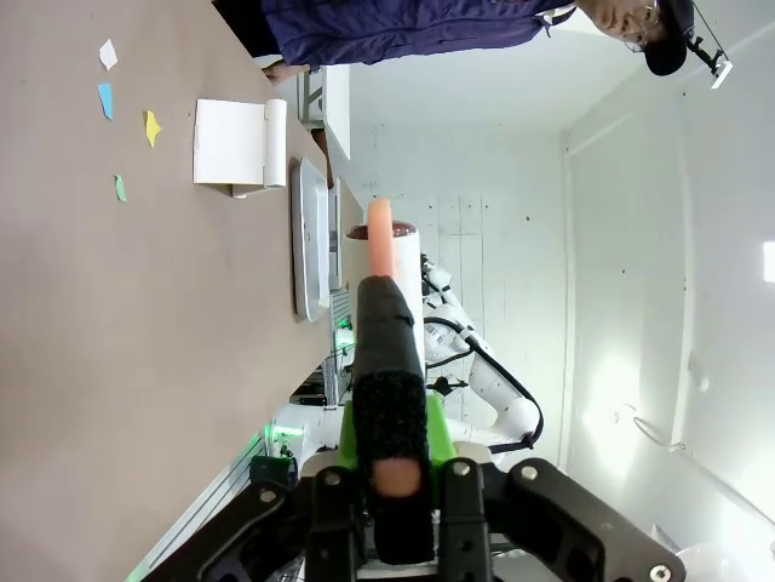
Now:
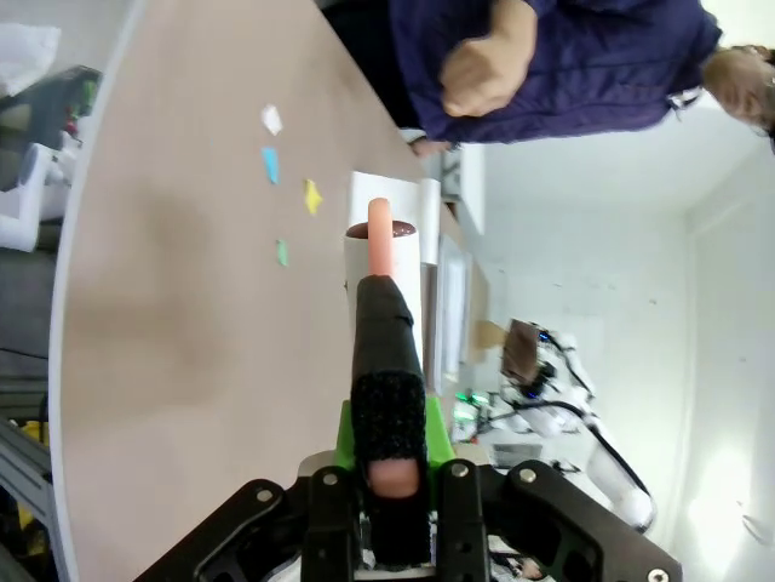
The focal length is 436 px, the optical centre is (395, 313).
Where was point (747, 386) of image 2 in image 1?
[628, 297]
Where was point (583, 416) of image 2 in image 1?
[460, 330]
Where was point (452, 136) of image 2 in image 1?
[311, 58]
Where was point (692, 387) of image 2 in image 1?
[572, 299]
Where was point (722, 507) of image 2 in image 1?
[614, 413]
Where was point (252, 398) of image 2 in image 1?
[105, 344]
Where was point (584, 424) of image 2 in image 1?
[462, 338]
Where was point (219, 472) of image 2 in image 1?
[83, 425]
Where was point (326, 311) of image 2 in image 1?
[176, 245]
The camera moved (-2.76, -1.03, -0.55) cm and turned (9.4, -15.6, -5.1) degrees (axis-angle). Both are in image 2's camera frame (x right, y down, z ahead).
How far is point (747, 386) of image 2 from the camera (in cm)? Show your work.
Match in image 1: (628, 297)
Lens distortion: too large to triangulate
Depth by eye ≈ 227.9 cm
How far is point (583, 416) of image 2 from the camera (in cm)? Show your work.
Match in image 1: (460, 330)
Lens distortion: too large to triangulate
Depth by eye ≈ 121.5 cm
